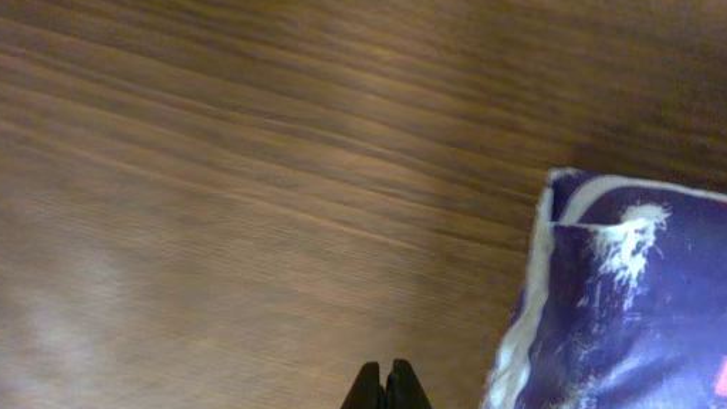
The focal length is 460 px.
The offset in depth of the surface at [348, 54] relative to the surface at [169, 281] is -3.0 centimetres.
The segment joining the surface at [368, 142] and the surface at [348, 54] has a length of 2.4 centimetres.
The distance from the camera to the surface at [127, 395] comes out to 17.4 centimetres.
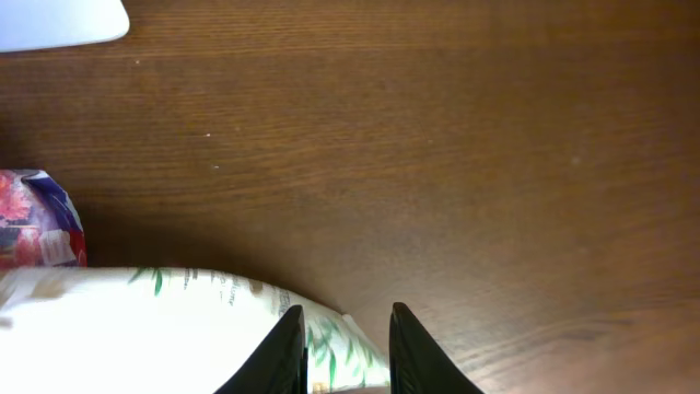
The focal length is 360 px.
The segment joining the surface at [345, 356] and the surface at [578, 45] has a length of 35.6 centimetres.
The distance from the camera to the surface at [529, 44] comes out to 32.3 centimetres.
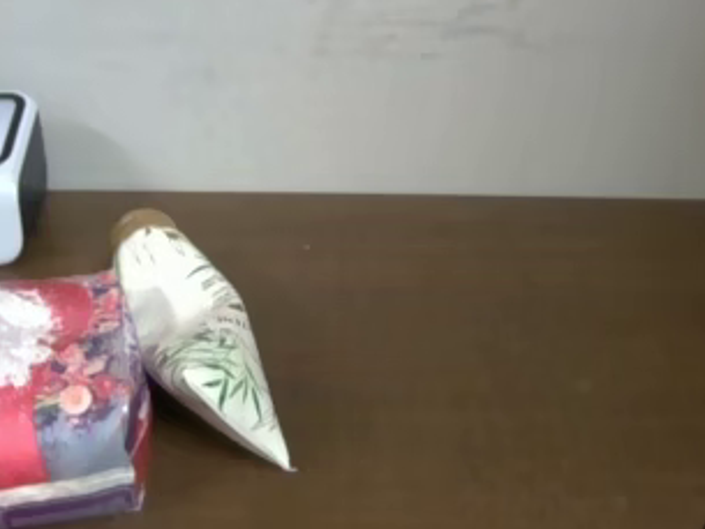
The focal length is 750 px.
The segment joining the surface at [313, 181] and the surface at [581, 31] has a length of 23.7 centimetres.
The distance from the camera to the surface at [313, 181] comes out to 63.1 centimetres.
